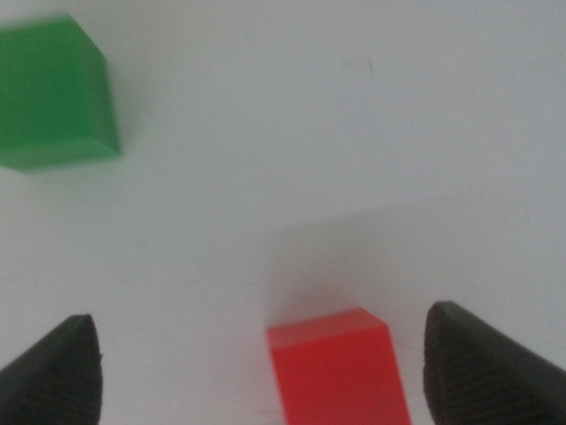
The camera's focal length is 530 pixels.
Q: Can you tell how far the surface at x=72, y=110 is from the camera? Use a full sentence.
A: The picture puts the surface at x=72, y=110 at a depth of 20.9 centimeters.
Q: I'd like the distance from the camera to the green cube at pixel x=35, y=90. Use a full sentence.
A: The camera sees the green cube at pixel x=35, y=90 at a depth of 20.9 centimeters.
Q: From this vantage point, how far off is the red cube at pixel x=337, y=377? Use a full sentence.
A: Relative to the camera, the red cube at pixel x=337, y=377 sits at a depth of 21.0 centimeters.
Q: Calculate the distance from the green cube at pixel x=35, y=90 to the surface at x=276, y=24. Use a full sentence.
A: The direct distance between the green cube at pixel x=35, y=90 and the surface at x=276, y=24 works out to 11.8 centimeters.
